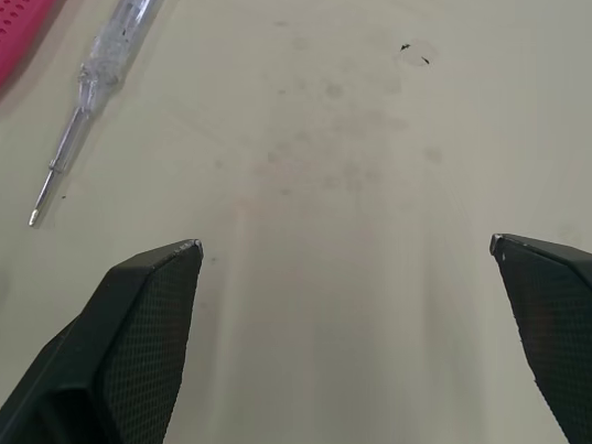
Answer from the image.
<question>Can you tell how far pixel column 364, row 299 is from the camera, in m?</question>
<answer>0.150 m</answer>
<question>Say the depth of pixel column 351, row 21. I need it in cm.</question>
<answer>19.9 cm</answer>
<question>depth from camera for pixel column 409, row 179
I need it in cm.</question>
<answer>16.9 cm</answer>
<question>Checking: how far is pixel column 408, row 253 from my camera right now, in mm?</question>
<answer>158 mm</answer>
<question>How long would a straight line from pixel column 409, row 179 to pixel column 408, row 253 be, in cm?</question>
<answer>3.1 cm</answer>
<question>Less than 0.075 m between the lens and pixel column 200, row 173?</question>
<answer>No</answer>
